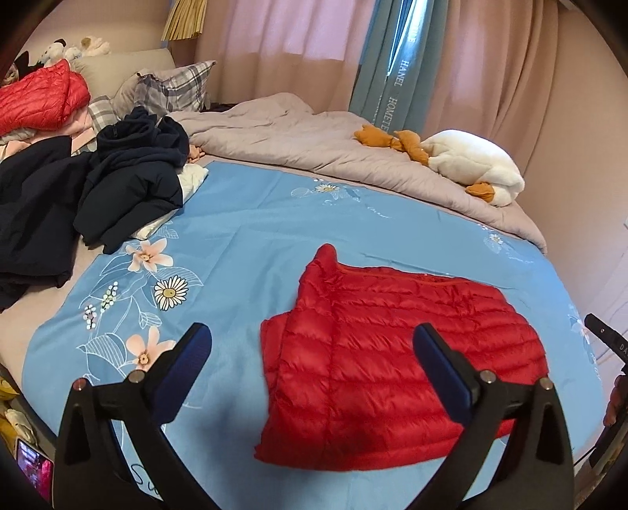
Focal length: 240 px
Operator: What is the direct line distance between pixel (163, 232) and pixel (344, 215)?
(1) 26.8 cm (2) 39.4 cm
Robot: (2)
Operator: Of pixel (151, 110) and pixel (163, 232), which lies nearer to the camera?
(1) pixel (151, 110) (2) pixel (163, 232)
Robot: (2)
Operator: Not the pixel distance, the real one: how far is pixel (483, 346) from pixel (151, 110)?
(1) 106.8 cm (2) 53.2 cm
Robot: (1)
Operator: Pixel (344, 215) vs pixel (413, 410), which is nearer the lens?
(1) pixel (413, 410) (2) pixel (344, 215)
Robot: (1)
